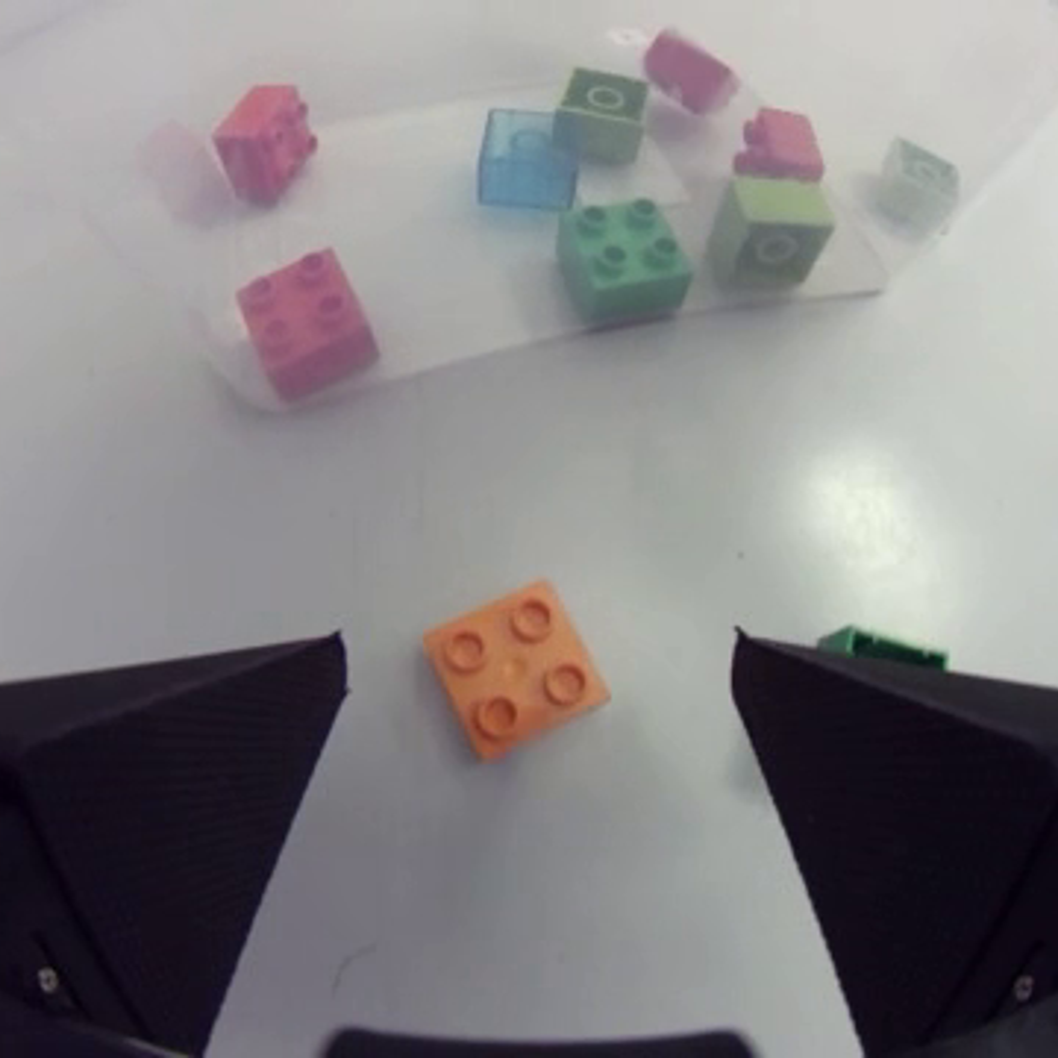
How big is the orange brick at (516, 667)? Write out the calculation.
Actual span ~ 3.3 cm
Opposite edges: (447, 702), (581, 635)
Apparent span = sqrt((581 - 447)**2 + (702 - 635)**2) = 150 px
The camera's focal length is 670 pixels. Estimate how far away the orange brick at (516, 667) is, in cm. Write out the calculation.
Distance from the camera = focal length * actual span / apparent span = 670 * 3.3 / 150 = 14.7 cm
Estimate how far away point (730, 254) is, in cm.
17.1
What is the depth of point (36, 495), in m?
0.169
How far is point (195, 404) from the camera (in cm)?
18.3
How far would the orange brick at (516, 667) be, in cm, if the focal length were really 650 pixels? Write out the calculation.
Distance from the camera = focal length * actual span / apparent span = 650 * 3.3 / 150 = 14.3 cm
